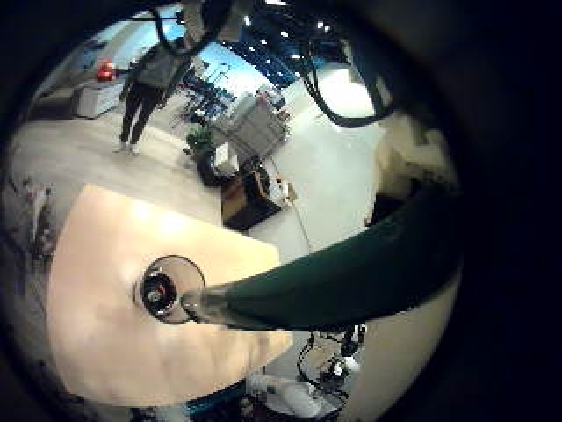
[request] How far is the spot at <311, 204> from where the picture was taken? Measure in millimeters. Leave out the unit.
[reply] 1306
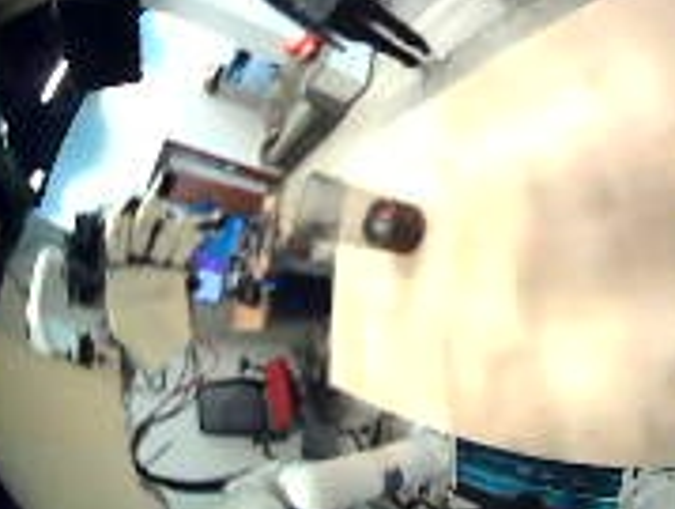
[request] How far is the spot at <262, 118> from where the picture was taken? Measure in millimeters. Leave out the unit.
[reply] 4336
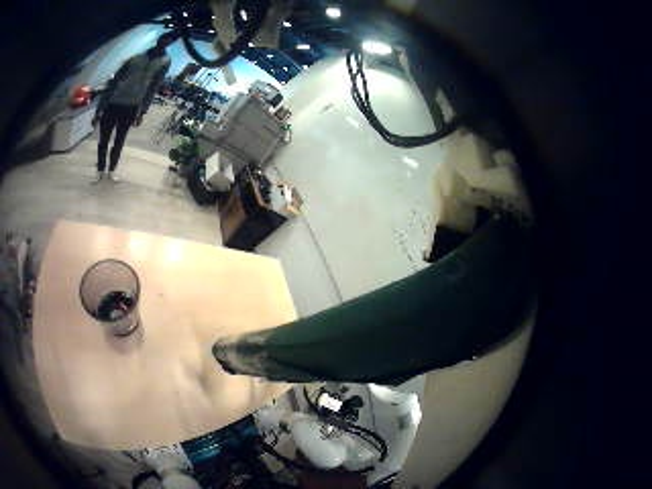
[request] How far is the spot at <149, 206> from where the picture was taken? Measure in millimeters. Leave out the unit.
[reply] 1291
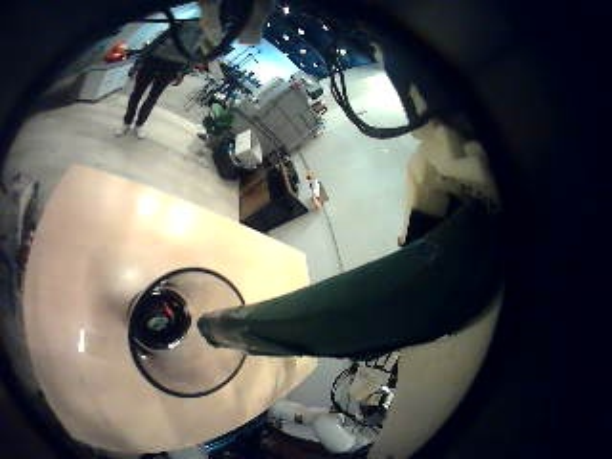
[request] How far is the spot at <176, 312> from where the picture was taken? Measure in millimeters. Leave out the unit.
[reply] 237
